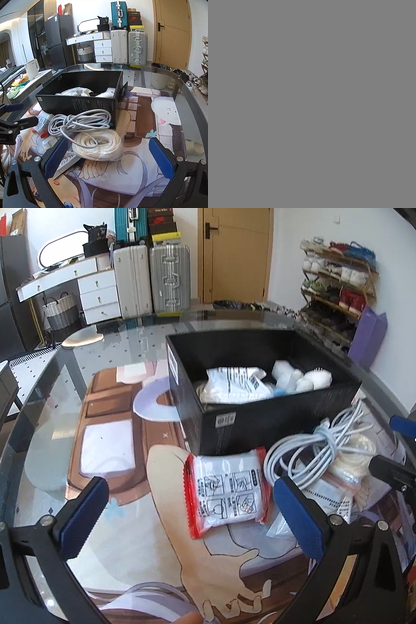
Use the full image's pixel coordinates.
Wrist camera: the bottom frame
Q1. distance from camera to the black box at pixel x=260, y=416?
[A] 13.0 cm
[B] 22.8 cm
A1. A

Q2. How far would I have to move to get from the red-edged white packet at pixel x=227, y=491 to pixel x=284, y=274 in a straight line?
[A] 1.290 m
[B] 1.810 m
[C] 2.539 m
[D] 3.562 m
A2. C

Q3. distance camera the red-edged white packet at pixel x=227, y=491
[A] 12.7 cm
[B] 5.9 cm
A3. A

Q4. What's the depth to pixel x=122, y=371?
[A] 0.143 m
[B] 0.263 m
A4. B

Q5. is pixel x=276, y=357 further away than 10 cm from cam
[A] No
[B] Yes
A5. B

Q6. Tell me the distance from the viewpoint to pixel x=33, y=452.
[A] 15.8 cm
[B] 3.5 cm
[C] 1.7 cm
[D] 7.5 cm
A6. A

